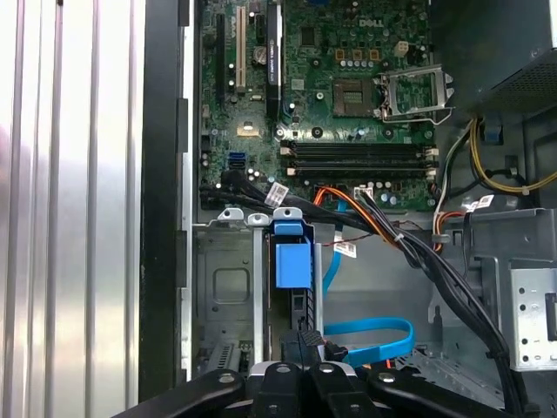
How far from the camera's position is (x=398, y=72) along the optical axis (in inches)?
13.89

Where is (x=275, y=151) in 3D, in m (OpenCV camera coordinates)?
(-0.002, -0.064, 0.352)

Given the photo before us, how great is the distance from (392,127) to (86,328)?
37.9 centimetres

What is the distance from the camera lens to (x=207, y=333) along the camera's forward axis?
34.8 cm

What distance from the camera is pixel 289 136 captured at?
355mm

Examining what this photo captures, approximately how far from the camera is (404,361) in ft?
1.096

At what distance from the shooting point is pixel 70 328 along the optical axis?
348mm

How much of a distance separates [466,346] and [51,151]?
457 mm

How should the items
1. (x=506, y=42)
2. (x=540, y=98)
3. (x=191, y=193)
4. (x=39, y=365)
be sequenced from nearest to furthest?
1. (x=191, y=193)
2. (x=506, y=42)
3. (x=540, y=98)
4. (x=39, y=365)

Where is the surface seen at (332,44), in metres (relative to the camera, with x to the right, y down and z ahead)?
(0.058, -0.180, 0.364)

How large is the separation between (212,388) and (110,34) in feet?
1.323

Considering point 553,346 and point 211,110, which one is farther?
point 211,110

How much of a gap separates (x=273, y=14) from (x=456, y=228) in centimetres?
24.9

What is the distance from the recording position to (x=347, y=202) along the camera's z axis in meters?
0.309

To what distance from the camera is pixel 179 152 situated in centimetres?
19.5

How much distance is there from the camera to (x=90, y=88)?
1.208 feet

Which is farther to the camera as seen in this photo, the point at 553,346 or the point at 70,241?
the point at 70,241
